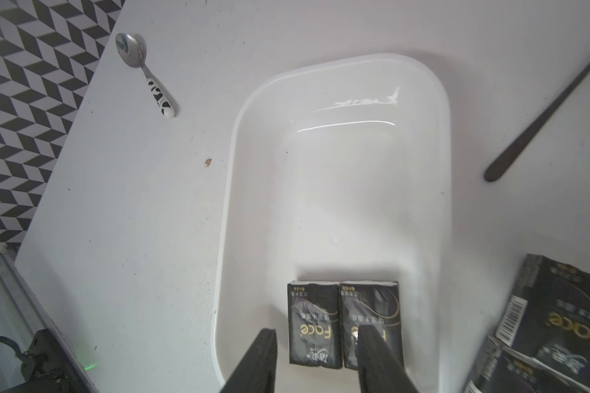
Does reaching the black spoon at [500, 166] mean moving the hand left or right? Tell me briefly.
Looks like right.
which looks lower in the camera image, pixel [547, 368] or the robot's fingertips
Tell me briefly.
In the camera image, pixel [547, 368] appears lower than the robot's fingertips.
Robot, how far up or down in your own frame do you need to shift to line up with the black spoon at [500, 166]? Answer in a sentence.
Moving 0.034 metres up aligns it.
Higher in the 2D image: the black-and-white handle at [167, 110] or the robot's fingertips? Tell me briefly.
The black-and-white handle at [167, 110] is higher in the 2D image.
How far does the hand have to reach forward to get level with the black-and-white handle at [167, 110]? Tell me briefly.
About 0.268 metres, forward only.
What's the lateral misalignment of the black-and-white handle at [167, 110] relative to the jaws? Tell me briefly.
0.184 metres to the left, more or less.
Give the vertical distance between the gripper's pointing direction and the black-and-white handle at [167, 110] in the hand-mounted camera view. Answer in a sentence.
The black-and-white handle at [167, 110] is 0.059 metres up.
